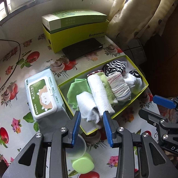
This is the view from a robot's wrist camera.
Between the white towel roll at (100, 94) and the black phone at (82, 48), the one closer to the camera is the white towel roll.
Between the striped grey roll at (119, 87) and the spot at pixel (144, 86), the one closer to the camera is the striped grey roll at (119, 87).
Between the spot at pixel (41, 83) and the spot at pixel (101, 24), the one closer to the camera is the spot at pixel (41, 83).
Between the spot at pixel (102, 75) and the spot at pixel (65, 45), the one closer to the camera is the spot at pixel (102, 75).
